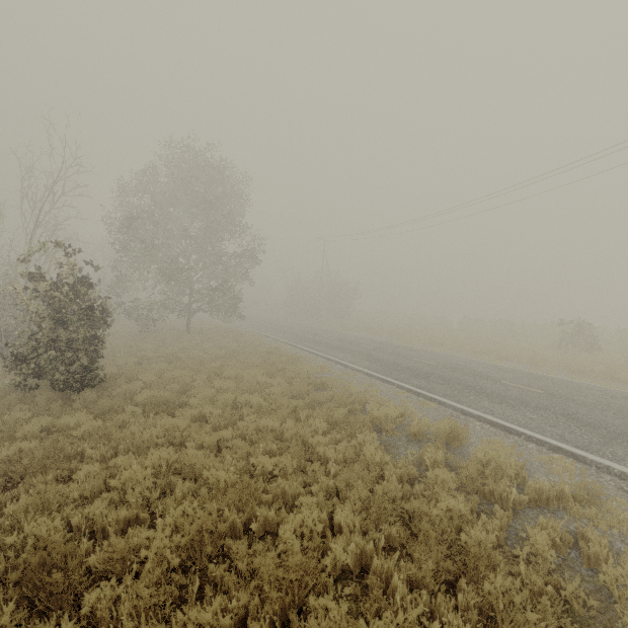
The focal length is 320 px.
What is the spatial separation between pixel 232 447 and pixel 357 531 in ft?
13.1

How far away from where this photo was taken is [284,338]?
2499 centimetres

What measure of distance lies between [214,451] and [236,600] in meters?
3.60

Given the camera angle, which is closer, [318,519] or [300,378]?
[318,519]

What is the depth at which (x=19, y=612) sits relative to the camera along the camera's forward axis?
11.7 ft

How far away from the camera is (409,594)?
3.68 m

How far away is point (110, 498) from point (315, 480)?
3545mm

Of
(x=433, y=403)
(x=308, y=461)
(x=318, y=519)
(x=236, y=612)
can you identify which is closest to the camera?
(x=236, y=612)

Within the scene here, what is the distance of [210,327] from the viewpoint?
30750 millimetres

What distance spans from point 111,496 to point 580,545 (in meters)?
7.02

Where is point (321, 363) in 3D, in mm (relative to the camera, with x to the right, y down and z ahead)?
(389, 2603, 17025)

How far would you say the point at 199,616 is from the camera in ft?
10.4

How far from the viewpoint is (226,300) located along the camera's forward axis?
2371cm

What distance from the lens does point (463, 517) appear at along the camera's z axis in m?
4.98

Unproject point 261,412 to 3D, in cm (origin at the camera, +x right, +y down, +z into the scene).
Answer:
(-153, 290, 942)

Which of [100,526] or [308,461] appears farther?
[308,461]

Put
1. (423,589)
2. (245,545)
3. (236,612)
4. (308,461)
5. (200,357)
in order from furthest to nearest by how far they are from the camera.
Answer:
1. (200,357)
2. (308,461)
3. (245,545)
4. (423,589)
5. (236,612)

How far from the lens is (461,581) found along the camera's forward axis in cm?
396

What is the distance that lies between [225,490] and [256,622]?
2623mm

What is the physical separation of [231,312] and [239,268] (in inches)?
156

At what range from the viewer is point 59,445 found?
6665 millimetres

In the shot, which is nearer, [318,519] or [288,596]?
[288,596]

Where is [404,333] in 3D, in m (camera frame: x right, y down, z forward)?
(7.46, 1.66, 26.78)
